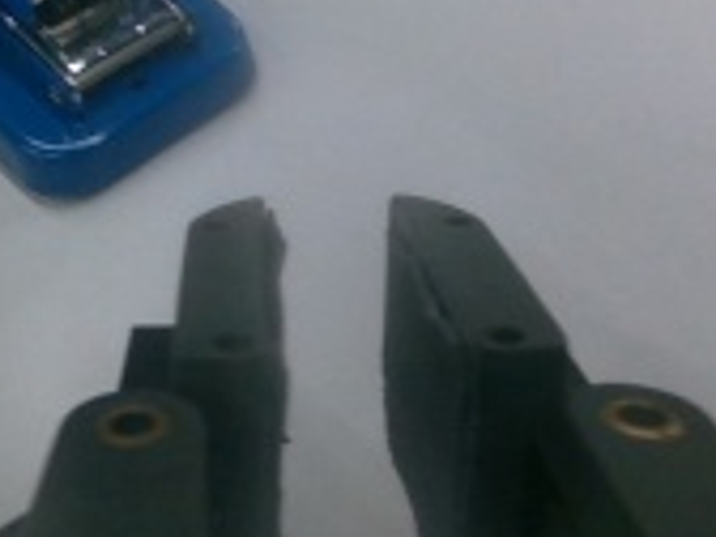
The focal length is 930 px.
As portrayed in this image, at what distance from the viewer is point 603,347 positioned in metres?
0.15

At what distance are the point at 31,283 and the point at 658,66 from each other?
0.12 m

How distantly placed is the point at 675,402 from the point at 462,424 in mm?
16

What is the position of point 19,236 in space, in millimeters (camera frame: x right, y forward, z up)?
(-58, 152, 5)

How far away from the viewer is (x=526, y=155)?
0.550ft

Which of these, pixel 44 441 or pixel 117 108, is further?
pixel 117 108

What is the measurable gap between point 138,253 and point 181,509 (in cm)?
9.7

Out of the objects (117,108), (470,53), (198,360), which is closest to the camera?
(198,360)

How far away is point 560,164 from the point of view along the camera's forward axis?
16.7 cm

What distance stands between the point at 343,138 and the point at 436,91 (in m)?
0.02

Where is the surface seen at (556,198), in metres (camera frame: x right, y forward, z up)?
(0.033, 0.163, 0.012)

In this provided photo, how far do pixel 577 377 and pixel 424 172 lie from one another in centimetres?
8.7

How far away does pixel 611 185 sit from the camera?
165 millimetres

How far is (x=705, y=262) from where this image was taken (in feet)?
0.52

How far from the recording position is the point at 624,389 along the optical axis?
0.251 ft

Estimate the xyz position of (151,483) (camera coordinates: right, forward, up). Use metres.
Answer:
(-0.014, 0.063, -0.015)

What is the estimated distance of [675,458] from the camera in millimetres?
68

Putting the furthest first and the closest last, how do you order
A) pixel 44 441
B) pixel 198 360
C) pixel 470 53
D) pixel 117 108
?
pixel 470 53 → pixel 117 108 → pixel 44 441 → pixel 198 360

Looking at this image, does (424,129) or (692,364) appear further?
(424,129)

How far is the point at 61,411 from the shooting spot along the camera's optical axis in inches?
5.36

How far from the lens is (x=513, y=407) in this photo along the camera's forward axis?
0.253 feet

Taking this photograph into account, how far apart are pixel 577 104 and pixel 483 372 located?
0.362 ft
